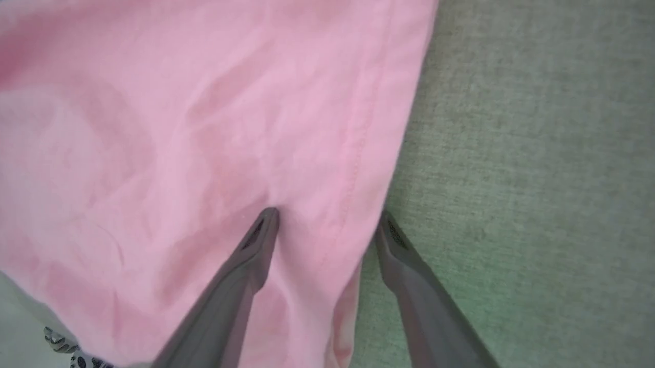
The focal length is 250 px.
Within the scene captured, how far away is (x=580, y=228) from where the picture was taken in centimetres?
7.8

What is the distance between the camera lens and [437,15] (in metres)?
0.083

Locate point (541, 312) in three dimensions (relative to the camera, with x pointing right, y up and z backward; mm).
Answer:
(73, -43, -82)

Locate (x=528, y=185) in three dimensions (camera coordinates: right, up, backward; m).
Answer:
(0.066, -0.001, -0.080)

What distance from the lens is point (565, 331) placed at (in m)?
0.081

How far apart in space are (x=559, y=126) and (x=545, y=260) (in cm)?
4.4

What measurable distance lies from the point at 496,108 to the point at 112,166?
6.71 inches

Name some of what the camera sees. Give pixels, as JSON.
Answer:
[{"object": "leg hem", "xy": [378, 138]}]

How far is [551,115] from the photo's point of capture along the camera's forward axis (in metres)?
0.078

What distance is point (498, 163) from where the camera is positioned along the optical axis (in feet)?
0.268

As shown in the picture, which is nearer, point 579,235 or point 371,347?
point 579,235

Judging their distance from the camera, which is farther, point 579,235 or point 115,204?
point 115,204

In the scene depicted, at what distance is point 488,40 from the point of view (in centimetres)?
8.1

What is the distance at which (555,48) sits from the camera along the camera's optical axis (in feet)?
0.252

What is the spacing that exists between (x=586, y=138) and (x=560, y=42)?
3.2cm

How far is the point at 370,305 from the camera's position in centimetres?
9.8
